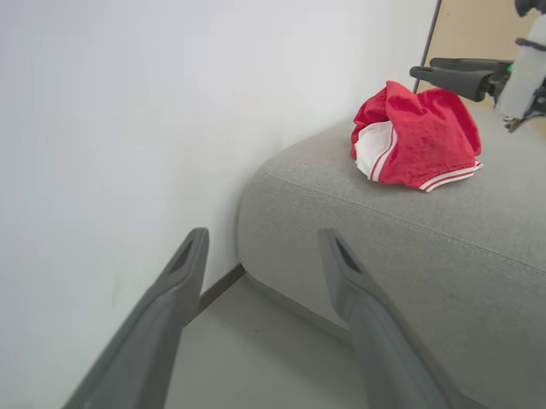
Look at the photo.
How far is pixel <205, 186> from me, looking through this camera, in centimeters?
49.7
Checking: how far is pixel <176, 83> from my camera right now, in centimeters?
38.0
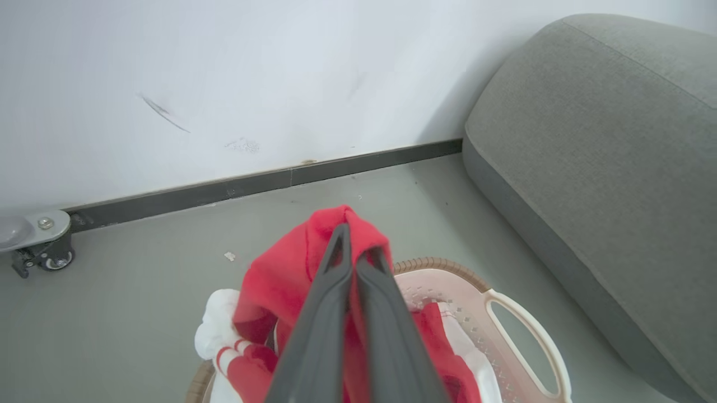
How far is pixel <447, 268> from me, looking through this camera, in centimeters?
28.4
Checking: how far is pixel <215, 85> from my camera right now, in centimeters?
33.1
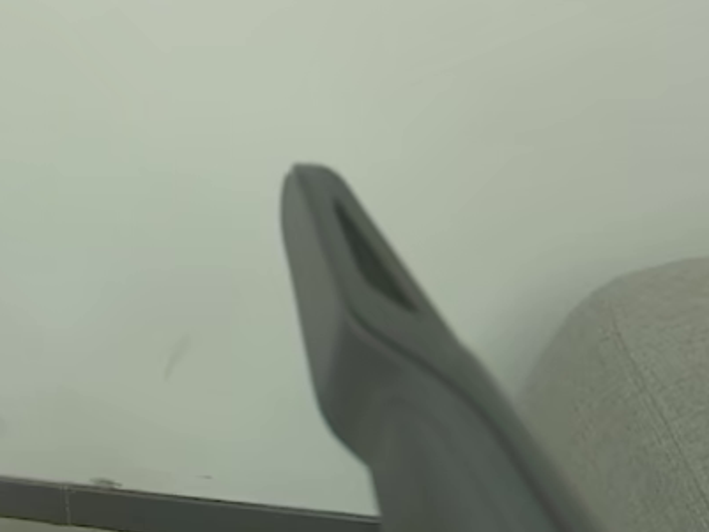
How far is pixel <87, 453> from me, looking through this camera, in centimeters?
74.4
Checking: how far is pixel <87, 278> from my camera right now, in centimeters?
65.3
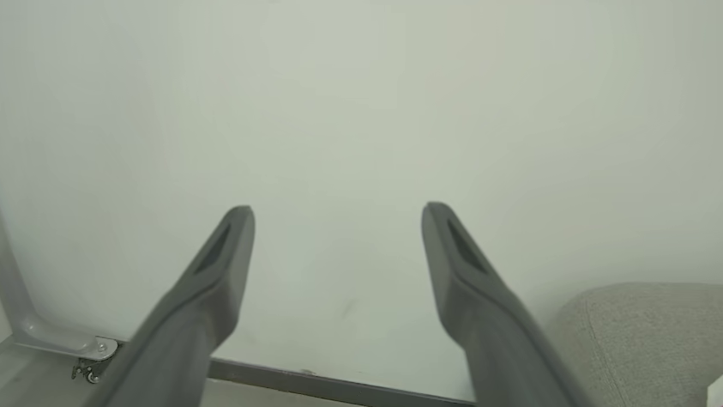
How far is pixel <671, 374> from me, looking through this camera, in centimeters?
33.3
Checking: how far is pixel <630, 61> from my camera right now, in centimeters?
42.2
